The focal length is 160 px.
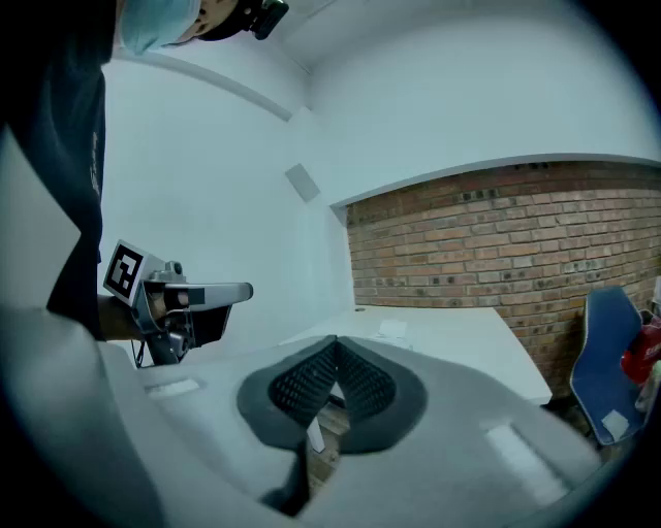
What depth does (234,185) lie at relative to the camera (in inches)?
25.12

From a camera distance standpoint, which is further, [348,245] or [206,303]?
[348,245]

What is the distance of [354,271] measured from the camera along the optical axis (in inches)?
40.92

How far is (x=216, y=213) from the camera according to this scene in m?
0.571

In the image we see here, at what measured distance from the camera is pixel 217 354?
0.487 meters

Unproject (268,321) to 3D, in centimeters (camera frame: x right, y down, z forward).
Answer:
(-31.3, 27.7, 67.7)

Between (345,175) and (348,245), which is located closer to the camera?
(345,175)

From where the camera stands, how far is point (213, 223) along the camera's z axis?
0.558m

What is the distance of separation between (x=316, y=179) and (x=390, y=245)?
0.605 m

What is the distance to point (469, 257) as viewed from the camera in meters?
0.638

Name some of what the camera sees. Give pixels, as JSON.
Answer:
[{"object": "lid", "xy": [394, 331]}]

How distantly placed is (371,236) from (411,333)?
0.611 m

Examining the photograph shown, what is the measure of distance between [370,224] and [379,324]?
1.966 ft

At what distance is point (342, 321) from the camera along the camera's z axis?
2.506 feet

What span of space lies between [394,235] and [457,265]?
1.246 feet

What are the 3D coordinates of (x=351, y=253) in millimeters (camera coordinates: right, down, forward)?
(116, -64, 1050)

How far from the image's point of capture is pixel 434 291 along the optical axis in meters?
0.749

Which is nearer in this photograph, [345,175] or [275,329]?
[275,329]
